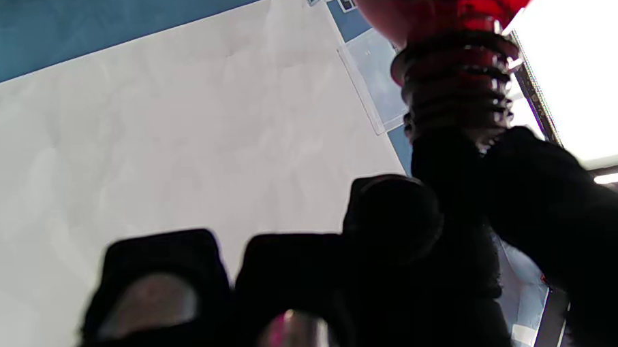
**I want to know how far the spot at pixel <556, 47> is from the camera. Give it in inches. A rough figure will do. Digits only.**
104

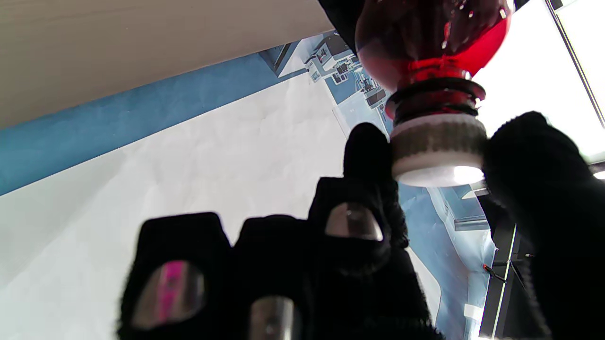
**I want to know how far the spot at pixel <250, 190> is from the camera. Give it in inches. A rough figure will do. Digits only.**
24

